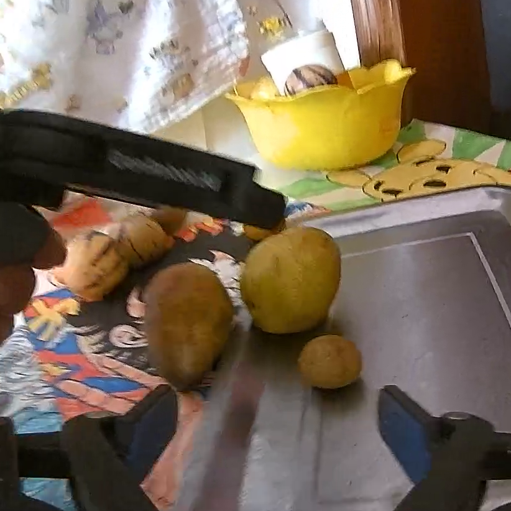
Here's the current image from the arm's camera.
Does the left side of the frame lie nearer to the tray at 490,301 than the right side does? -> no
Which one, the brown oval fruit at 189,324 or the larger yellow-green fruit at 291,279, is not the leftmost of the two? -> the larger yellow-green fruit
Which sits closer to the frame's right border: the brown oval fruit at 189,324 or the larger yellow-green fruit at 291,279? -> the larger yellow-green fruit
Which of the small round yellowish fruit at 330,361 or the brown oval fruit at 189,324 would need the larger backdrop to be photographed in full? -> the brown oval fruit
If a label said the small round yellowish fruit at 330,361 is shorter than the larger yellow-green fruit at 291,279, would the label be inaccurate? -> no
